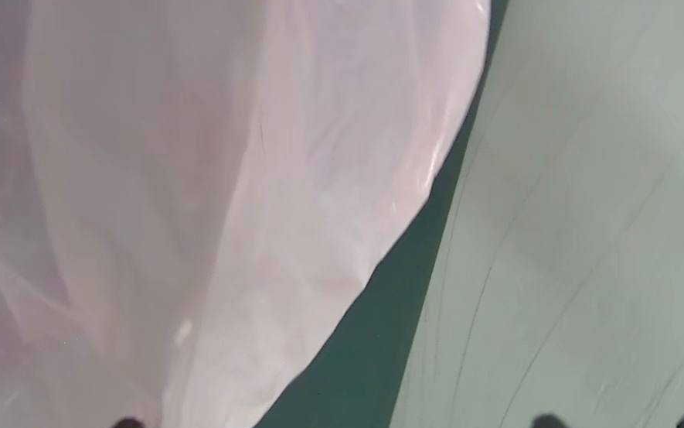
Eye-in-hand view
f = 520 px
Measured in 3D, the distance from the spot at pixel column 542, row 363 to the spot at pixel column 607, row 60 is 30cm.
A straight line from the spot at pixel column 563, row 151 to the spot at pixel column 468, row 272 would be 16cm long.
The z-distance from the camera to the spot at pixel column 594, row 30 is 56cm.
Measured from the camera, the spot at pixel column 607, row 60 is 55cm away.
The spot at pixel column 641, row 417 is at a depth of 49cm.
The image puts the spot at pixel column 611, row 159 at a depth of 54cm.
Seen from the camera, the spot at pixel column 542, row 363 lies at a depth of 54cm.
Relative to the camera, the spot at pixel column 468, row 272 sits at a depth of 59cm.
